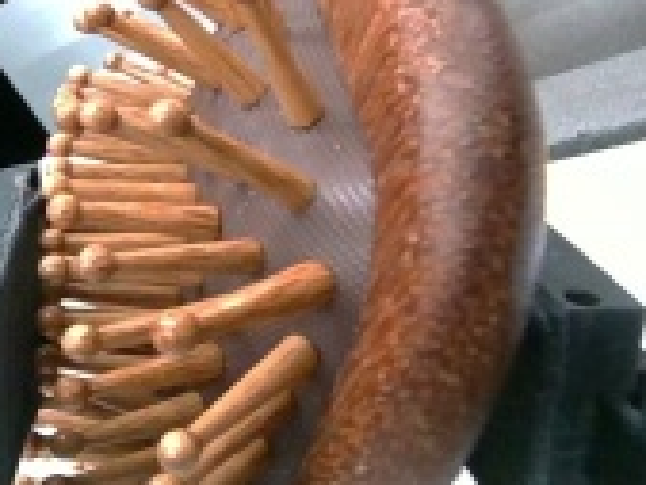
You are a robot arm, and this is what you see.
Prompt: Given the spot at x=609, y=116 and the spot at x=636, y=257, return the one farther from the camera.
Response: spot at x=609, y=116

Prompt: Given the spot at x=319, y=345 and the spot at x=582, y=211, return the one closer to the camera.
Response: spot at x=319, y=345

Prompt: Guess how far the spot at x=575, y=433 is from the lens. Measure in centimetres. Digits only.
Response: 8.6

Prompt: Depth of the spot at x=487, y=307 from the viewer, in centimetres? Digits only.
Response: 6.6

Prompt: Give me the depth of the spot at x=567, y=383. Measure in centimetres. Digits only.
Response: 8.4

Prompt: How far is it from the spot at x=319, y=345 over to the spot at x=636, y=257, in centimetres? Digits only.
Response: 26.0

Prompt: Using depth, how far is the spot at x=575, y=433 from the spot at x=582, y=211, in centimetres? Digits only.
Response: 28.1

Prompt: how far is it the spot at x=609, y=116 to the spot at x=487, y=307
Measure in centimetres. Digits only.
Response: 141.4

